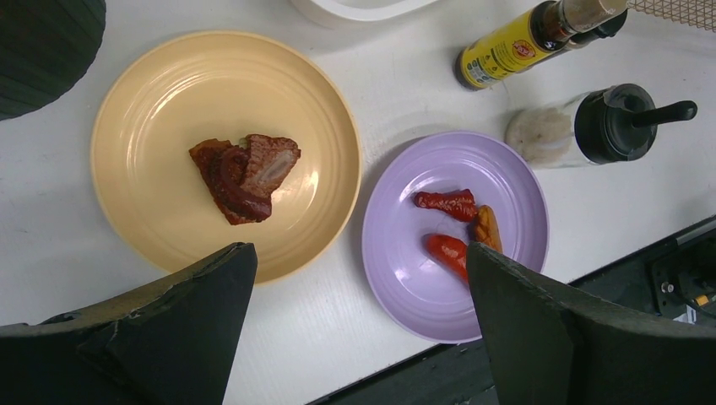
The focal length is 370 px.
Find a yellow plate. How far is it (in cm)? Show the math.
Pixel: (222, 84)
Edge pixels: (93, 137), (360, 171)
Span in pixels = √((360 − 93)² + (171 − 137)²) = 269 px
Actual span ≈ 19.8 cm
Depth = focal length × actual span ÷ span in pixels = 370 × 19.8 ÷ 269 = 27.2 cm
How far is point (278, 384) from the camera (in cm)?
32.8
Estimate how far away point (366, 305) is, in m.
0.35
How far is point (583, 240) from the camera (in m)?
0.42
